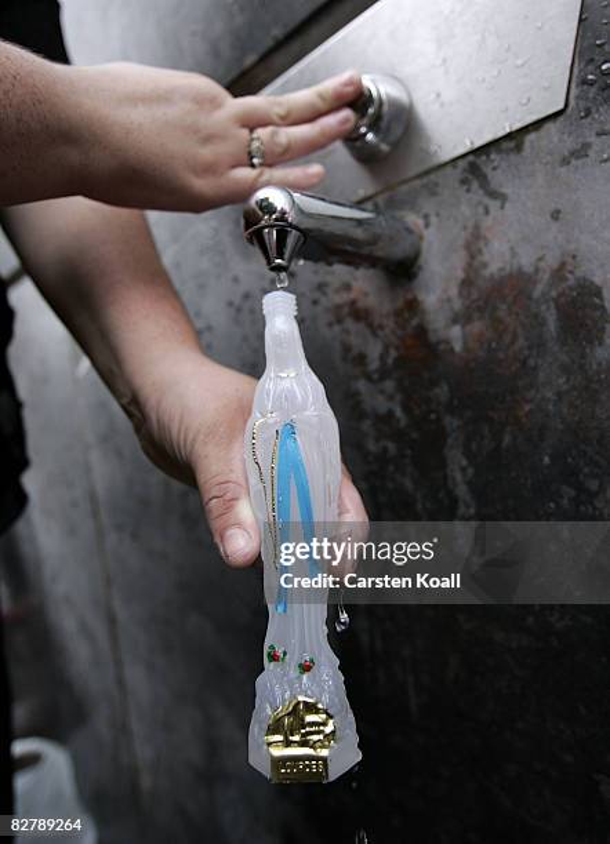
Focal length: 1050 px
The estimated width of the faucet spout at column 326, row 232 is 3.1cm.
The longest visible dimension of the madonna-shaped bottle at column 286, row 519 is 22.2cm.
